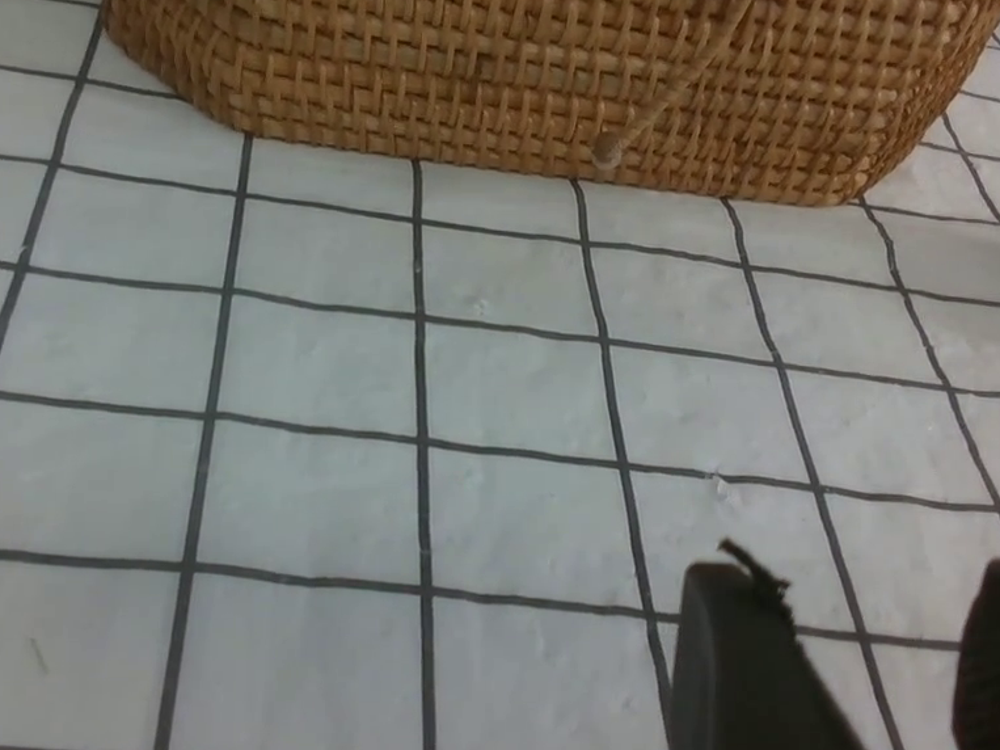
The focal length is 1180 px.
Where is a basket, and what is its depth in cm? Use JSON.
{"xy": [558, 7], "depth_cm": 30.9}
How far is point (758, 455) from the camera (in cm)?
28.3
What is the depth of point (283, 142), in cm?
33.2
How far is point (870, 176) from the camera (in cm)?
36.2
